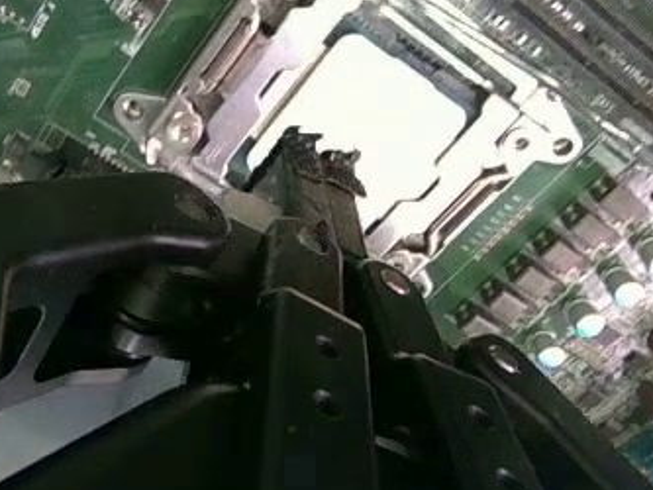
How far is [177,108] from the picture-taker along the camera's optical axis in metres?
0.18

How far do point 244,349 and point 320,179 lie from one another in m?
0.06

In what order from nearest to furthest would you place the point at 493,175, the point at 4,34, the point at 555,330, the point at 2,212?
the point at 2,212 < the point at 4,34 < the point at 493,175 < the point at 555,330

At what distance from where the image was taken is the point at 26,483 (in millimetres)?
65

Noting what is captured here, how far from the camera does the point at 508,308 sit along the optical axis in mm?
225

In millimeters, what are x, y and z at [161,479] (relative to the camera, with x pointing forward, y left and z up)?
(72, 15, -22)

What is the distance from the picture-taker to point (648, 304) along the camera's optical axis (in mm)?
236

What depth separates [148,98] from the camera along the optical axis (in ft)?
0.61

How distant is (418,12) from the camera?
180 mm

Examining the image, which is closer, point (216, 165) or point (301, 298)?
point (301, 298)

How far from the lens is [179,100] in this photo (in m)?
0.18

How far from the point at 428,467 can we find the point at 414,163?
0.379ft

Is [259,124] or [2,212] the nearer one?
[2,212]

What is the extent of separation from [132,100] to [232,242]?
84mm

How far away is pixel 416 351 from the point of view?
0.364 ft

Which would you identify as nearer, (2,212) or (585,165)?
(2,212)

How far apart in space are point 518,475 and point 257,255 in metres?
0.05

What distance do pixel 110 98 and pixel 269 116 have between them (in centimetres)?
4.0

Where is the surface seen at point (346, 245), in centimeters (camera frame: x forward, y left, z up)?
(13.4, -0.3, 0.0)

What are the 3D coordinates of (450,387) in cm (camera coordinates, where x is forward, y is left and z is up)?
(10.0, -1.5, -1.8)

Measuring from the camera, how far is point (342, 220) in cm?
14.0

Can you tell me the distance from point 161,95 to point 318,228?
3.01 inches

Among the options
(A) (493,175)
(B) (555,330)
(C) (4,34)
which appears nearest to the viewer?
(C) (4,34)
